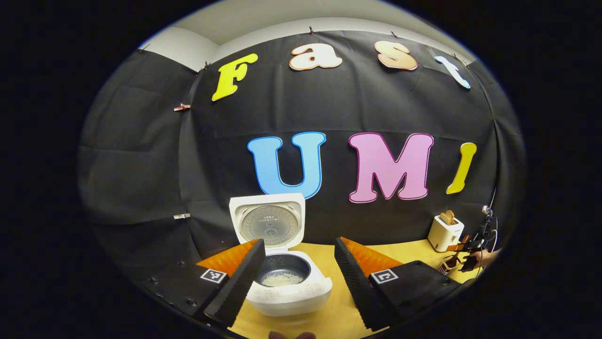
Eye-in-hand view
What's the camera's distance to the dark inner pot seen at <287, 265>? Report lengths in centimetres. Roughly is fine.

Maybe 48 centimetres.

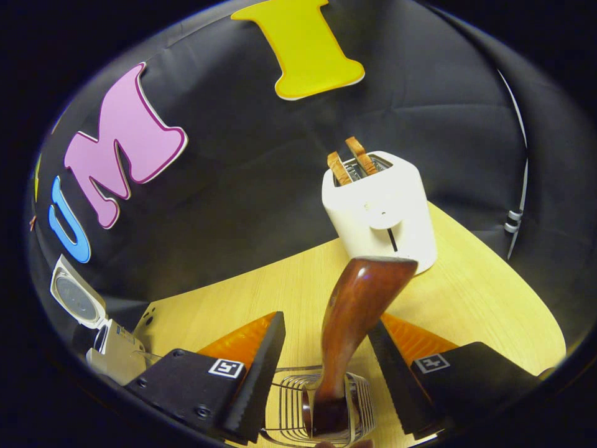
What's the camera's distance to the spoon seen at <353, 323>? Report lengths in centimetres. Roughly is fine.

Maybe 7 centimetres.

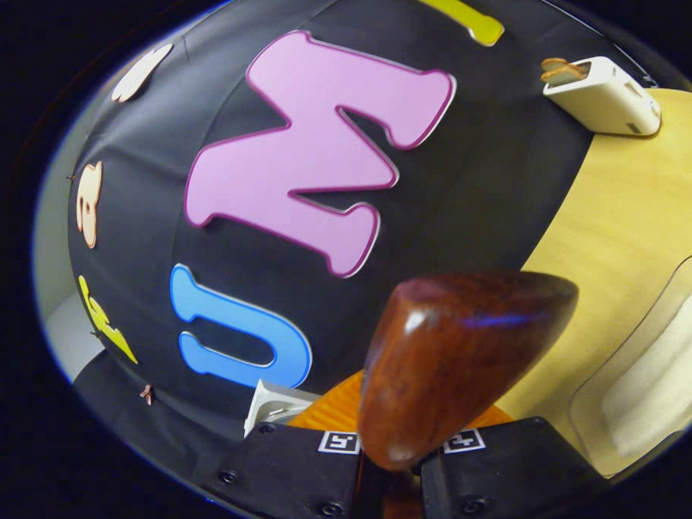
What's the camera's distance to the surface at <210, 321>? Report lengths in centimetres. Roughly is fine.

Maybe 36 centimetres.

